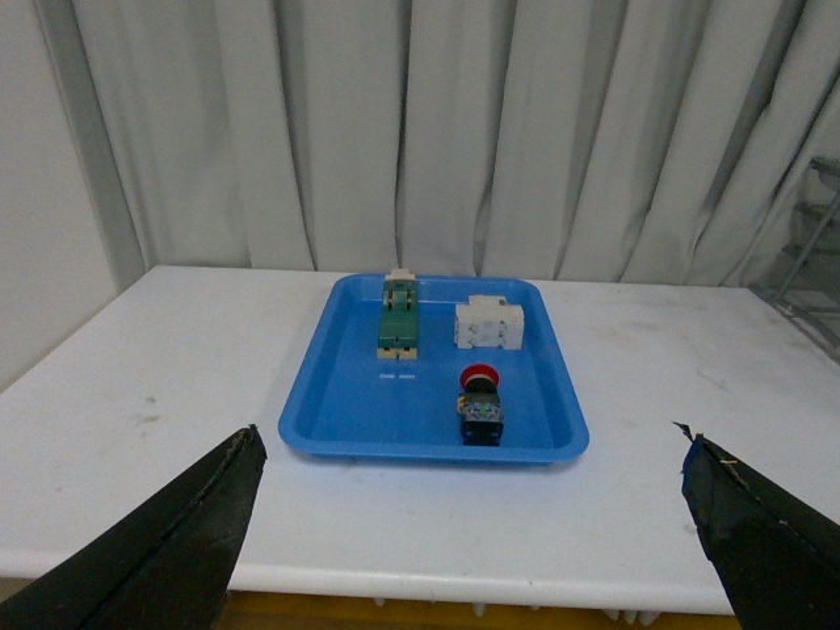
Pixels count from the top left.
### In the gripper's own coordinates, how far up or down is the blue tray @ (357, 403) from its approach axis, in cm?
The TCP, moving up or down in the tool frame to center on the blue tray @ (357, 403), needs to go 25.5 cm down.

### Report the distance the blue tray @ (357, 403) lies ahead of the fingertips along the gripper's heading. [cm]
The approach depth from the fingertips to the blue tray @ (357, 403) is about 32.8 cm.

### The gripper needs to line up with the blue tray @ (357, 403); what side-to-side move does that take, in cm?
Seen from the wrist camera, the blue tray @ (357, 403) is offset from the fingertips by 6.9 cm left.

